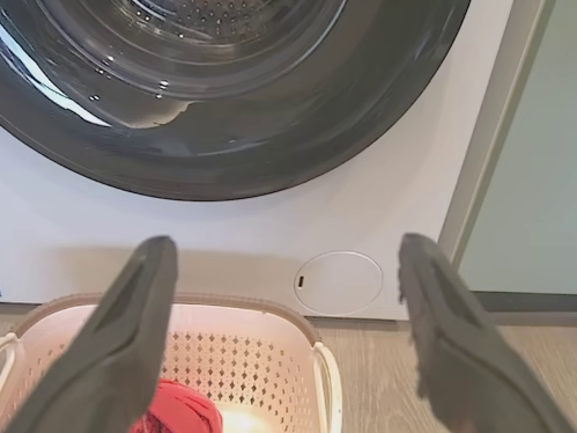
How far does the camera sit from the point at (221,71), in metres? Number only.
0.563

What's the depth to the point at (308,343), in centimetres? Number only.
56.3

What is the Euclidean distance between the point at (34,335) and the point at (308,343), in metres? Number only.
0.262

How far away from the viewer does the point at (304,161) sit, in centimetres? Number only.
55.6

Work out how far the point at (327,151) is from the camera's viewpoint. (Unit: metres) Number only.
0.549

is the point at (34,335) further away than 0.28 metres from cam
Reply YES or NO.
YES

